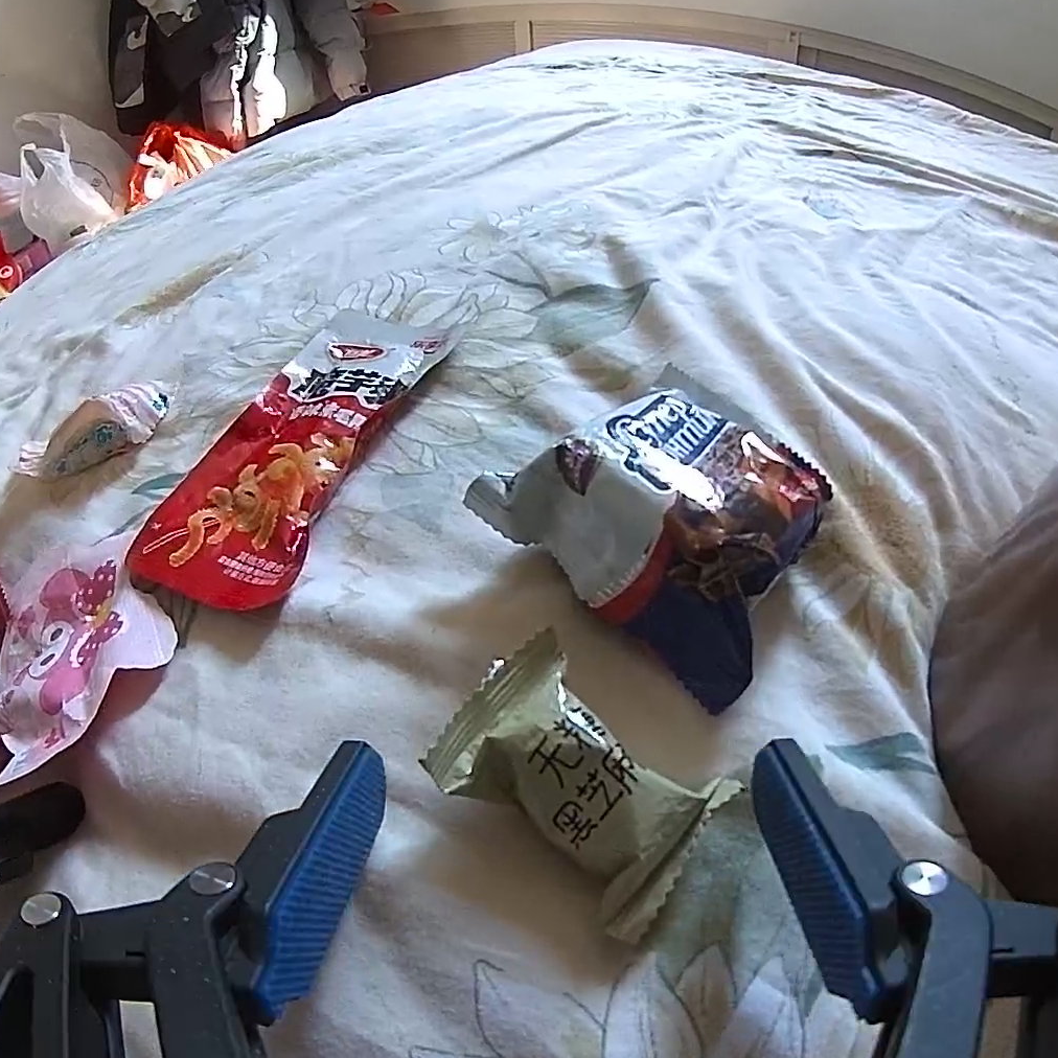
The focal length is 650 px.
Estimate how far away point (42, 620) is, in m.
0.148
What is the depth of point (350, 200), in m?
0.344
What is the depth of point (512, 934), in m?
0.109
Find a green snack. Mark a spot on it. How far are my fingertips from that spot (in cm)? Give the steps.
Where the fingertips would meet: at (575, 756), depth ~ 12.9 cm
Green snack: at (526, 744), depth ~ 11.3 cm
Ahead = object depth - fingertip depth = 11.3 - 12.9 = -1.6 cm
Right of the fingertips ~ -0.9 cm
Down from the fingertips ~ -0.7 cm
Total distance = sqrt(ahead**2 + right**2 + down**2) = sqrt((-1.6)**2 + (-0.9)**2 + (-0.7)**2) = 2.0 cm
